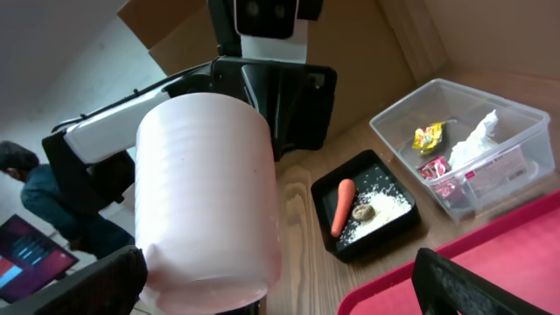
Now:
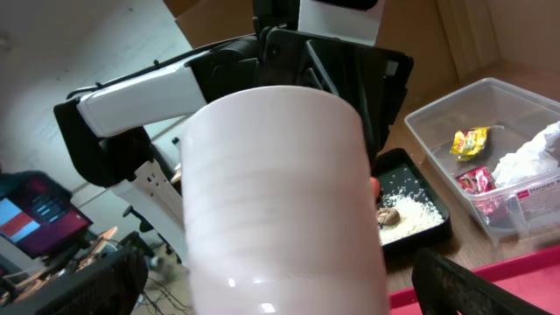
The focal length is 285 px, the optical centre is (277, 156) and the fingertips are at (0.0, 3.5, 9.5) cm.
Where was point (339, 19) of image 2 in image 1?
[270, 47]
